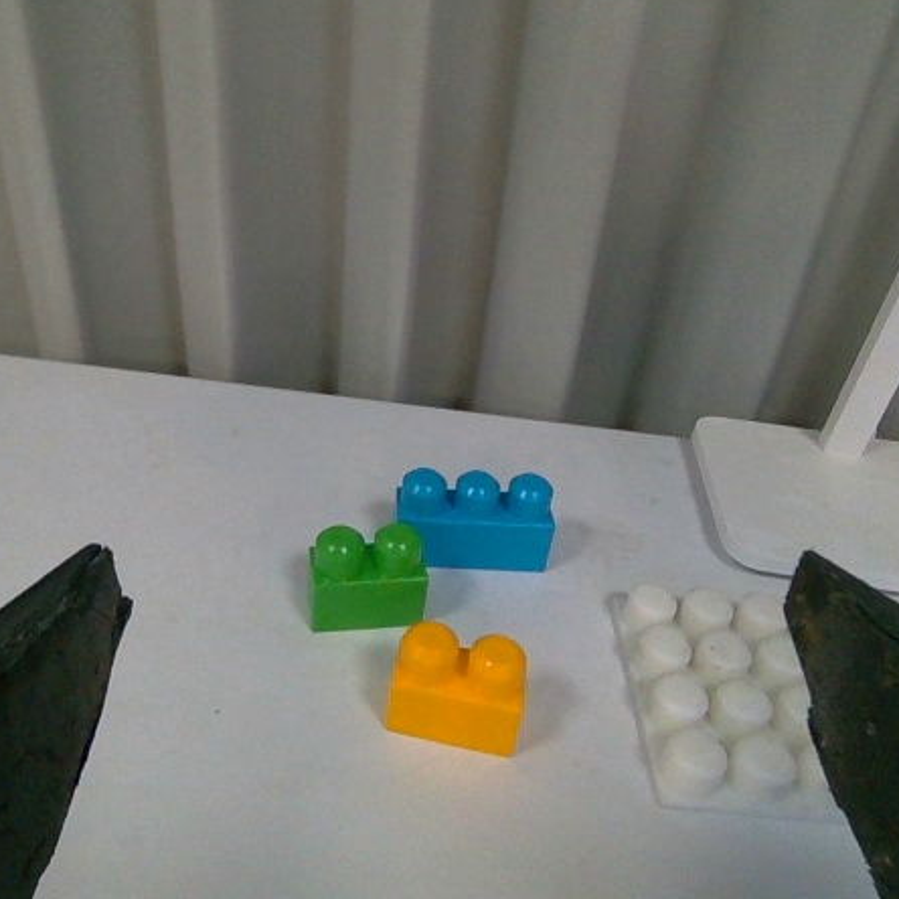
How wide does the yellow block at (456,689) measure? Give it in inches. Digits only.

2.5

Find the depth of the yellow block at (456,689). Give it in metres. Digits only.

0.384

